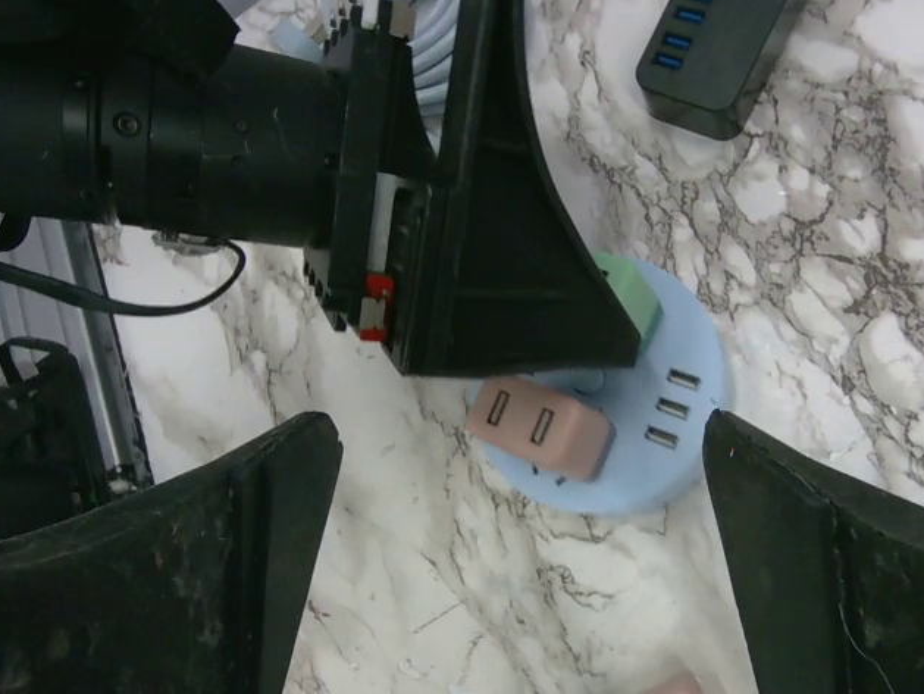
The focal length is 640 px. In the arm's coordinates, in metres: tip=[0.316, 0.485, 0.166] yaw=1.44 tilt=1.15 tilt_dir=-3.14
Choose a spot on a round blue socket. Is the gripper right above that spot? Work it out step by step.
Round blue socket: pixel (658, 399)
Spot straight below the gripper: (592, 453)
Error right in the picture ~ 0.020 m
Error up in the picture ~ 0.023 m
Picture right, in the arm's axes = (cos(yaw), sin(yaw)) = (cos(1.44), sin(1.44)) = (0.130, 0.991)
Picture up, in the arm's axes = (-sin(yaw), cos(yaw)) = (-0.991, 0.130)
Move = error right * picture right + error up * picture up = 0.020 * (0.130, 0.991) + 0.023 * (-0.991, 0.130) = (-0.020, 0.023) m
Target = tip + move = (0.316, 0.485) + (-0.020, 0.023) = (0.296, 0.508) m
Distance to move = sqrt((-0.020)**2 + 0.023**2) = 0.030 m
Lined up (within 0.02 m)? 0.030 >= 0.02, so no
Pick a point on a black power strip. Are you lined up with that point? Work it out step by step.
Black power strip: pixel (724, 25)
Spot straight below the gripper: (592, 453)
Error right in the picture ~ 0.059 m
Error up in the picture ~ 0.179 m
Picture right, in the arm's axes = (cos(yaw), sin(yaw)) = (cos(1.44), sin(1.44)) = (0.130, 0.991)
Picture up, in the arm's axes = (-sin(yaw), cos(yaw)) = (-0.991, 0.130)
Move = error right * picture right + error up * picture up = 0.059 * (0.130, 0.991) + 0.179 * (-0.991, 0.130) = (-0.170, 0.082) m
Target = tip + move = (0.316, 0.485) + (-0.170, 0.082) = (0.146, 0.567) m
Distance to move = sqrt((-0.170)**2 + 0.082**2) = 0.189 m
Lined up (within 0.02 m)? 0.189 >= 0.02, so no
